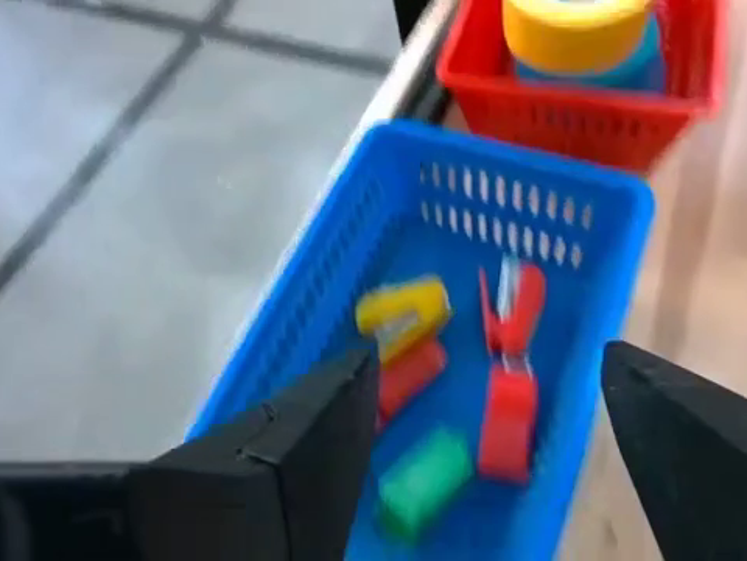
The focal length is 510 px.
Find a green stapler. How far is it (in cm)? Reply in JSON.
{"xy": [425, 479], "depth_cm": 16.8}
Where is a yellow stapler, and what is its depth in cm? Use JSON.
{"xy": [403, 312], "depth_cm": 19.6}
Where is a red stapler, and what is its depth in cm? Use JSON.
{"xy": [511, 374], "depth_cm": 17.9}
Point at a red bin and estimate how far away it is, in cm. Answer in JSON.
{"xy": [571, 116], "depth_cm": 20.7}
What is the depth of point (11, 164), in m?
1.525
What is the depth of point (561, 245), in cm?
20.1
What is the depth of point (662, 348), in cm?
19.8
